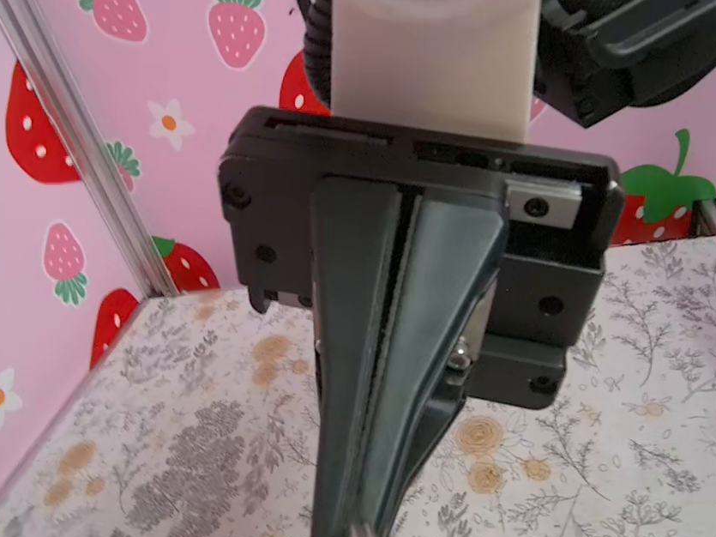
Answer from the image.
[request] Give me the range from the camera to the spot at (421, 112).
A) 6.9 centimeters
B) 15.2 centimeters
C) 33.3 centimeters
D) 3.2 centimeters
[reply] B
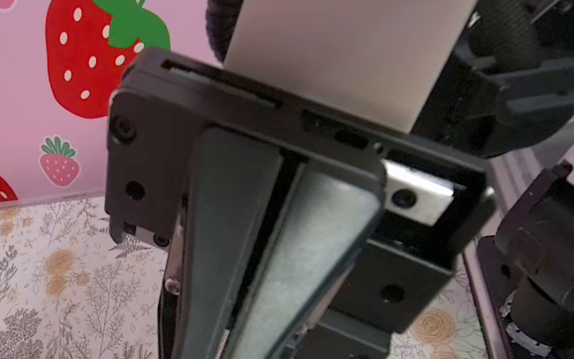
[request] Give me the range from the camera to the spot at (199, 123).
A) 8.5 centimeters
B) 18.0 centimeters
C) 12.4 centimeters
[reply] C
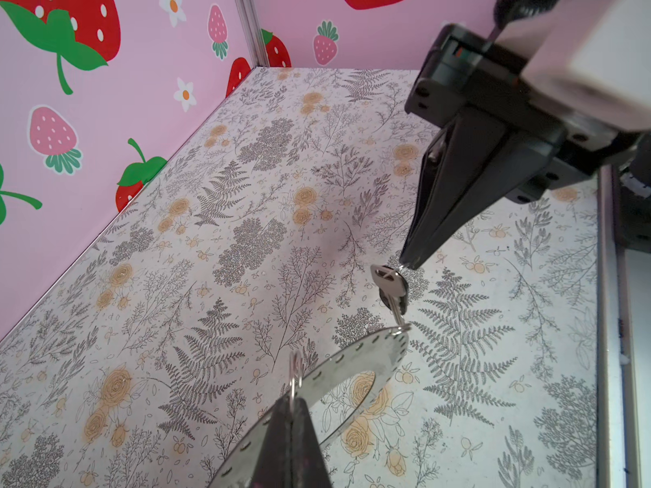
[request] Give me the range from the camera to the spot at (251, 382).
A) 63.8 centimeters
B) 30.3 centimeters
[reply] B
